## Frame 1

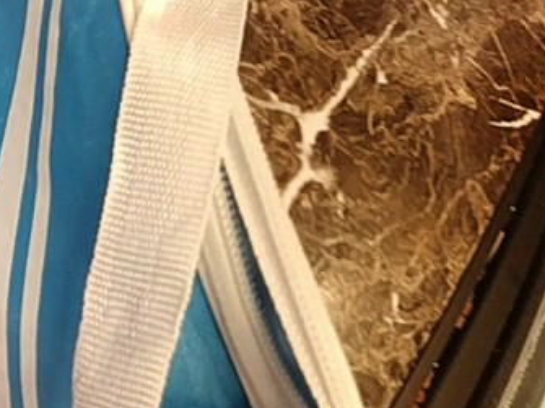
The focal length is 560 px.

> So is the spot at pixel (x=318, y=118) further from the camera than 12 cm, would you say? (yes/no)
Yes
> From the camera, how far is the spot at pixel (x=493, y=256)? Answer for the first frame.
About 29.5 cm from the camera.
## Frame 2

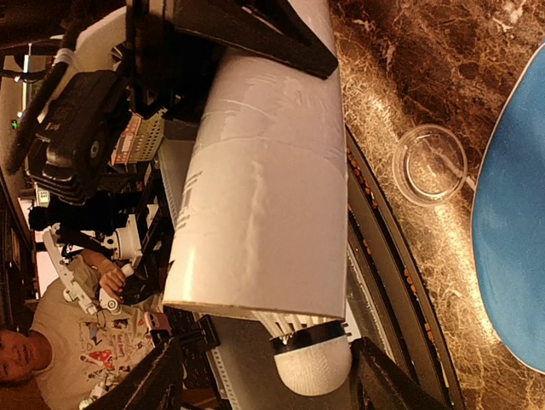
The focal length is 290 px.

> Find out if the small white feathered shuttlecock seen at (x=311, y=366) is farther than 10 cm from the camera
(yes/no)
No
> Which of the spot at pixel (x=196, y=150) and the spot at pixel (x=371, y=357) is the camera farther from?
Looks like the spot at pixel (x=196, y=150).
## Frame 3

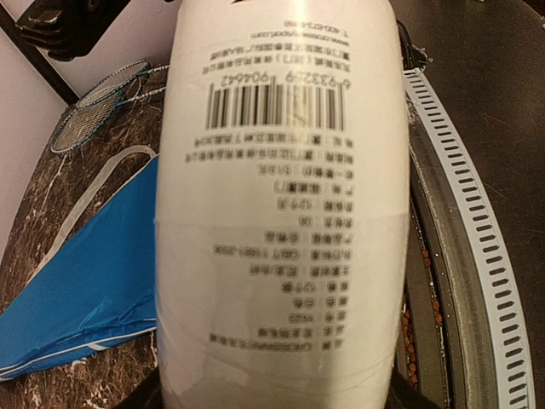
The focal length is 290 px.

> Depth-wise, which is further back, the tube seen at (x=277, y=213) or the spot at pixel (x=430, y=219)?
The spot at pixel (x=430, y=219) is further.
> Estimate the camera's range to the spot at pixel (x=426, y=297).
21.9 cm.
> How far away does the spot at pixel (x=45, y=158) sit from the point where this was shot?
57.0 cm from the camera.
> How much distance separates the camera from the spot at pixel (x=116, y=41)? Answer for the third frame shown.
61.1 cm from the camera.
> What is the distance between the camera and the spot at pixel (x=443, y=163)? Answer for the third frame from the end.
Roughly 29.8 cm from the viewpoint.
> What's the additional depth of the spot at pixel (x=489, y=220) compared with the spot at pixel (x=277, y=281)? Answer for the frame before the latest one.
Approximately 9.0 cm.
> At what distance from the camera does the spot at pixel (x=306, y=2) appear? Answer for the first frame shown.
The spot at pixel (x=306, y=2) sits about 28.8 cm away.
